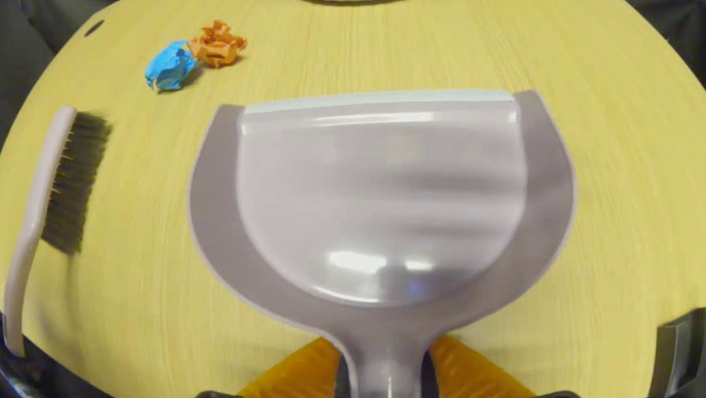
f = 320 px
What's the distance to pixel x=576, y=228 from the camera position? Roughly 166 mm
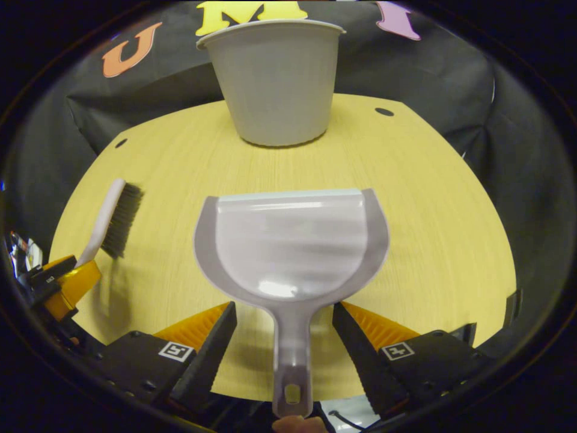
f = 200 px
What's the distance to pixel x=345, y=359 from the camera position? Roughly 124 mm
